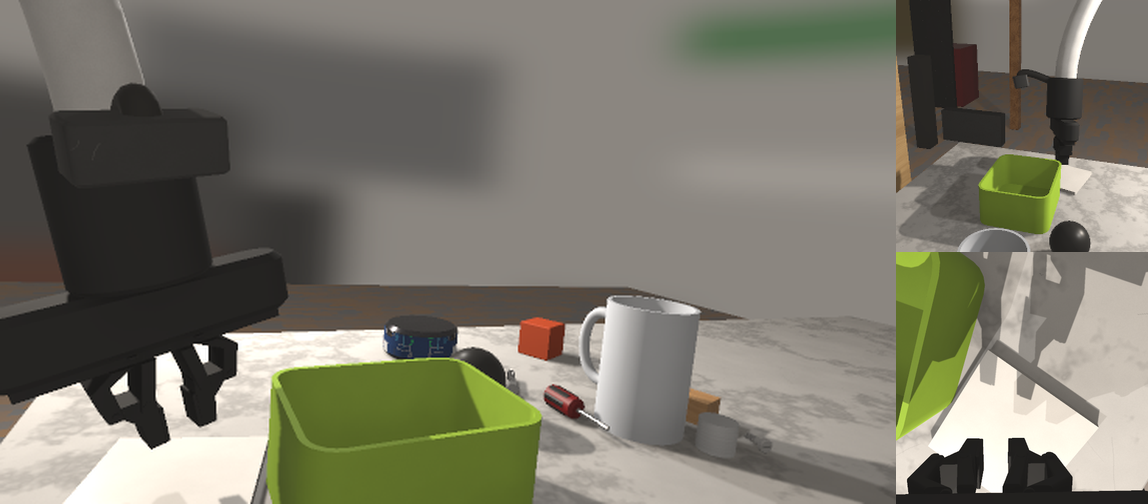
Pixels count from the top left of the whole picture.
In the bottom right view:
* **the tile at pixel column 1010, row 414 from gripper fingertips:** 3.3cm
